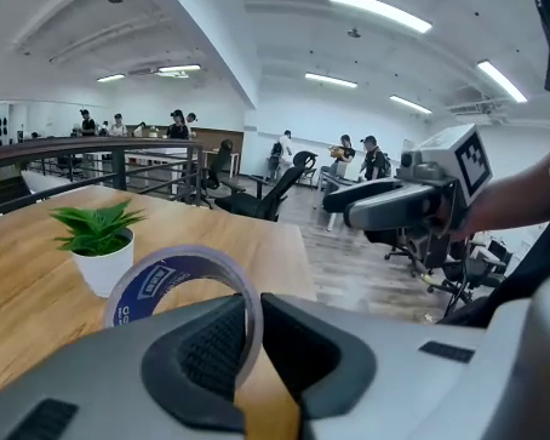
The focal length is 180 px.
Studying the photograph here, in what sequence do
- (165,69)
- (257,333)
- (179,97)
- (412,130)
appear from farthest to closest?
(412,130), (179,97), (165,69), (257,333)

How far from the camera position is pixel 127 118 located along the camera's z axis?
434.1cm

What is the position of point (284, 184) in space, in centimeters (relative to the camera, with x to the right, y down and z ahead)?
(7.9, -29.5, 152.5)

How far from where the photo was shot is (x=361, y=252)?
7.530 feet

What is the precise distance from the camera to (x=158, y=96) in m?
4.224

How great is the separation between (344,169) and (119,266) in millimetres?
3143

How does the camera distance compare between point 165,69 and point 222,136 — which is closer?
point 165,69

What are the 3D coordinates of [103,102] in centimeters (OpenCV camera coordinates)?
(-588.0, -409.6, 395.9)

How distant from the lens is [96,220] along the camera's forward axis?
20.7 cm

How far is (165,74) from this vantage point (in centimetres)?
353.4

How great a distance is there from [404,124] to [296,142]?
3634 mm

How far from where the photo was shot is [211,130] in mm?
4957

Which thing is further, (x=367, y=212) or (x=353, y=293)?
(x=353, y=293)

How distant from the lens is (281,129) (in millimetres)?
5000

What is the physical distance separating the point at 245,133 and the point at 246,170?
111.6cm

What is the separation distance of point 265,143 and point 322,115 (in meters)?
1.879

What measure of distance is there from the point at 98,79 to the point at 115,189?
275.88 inches

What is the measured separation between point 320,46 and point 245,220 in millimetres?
4423

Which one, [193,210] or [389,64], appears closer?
[193,210]

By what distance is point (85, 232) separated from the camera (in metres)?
0.182

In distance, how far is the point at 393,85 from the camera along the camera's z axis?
383.8cm

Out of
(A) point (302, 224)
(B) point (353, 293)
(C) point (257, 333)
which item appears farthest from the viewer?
(A) point (302, 224)

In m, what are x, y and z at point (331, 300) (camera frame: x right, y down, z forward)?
(0.468, 0.653, 1.438)
